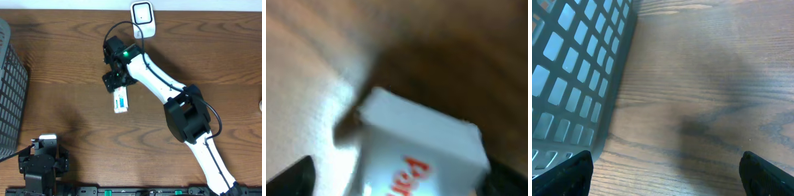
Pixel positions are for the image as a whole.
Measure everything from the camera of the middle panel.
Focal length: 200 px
How distant is the box at column 420, row 152 from the surface at column 337, row 99 in centimetres?
5.0 centimetres
Camera distance of the box at column 420, row 152 in centimetres?
It's about 7.2 centimetres away.
From the camera's point of view, is the surface at column 274, row 136 or the surface at column 486, row 105 farther away?
The surface at column 274, row 136 lies farther out.
At what distance from the camera does the surface at column 455, row 27 appear in centimetres?
The camera is 7.9 centimetres from the surface at column 455, row 27.
Would you say the surface at column 283, row 117 sits under 22 centimetres away from the camera? Return a boolean.
true
Ranking the surface at column 337, row 99 and the surface at column 405, row 171 by distance from the camera, which comes out farther?
The surface at column 337, row 99 is the more distant one.
I want to know how far the surface at column 508, row 108 is from the camera. In centimetres, please.
About 8.6 centimetres.
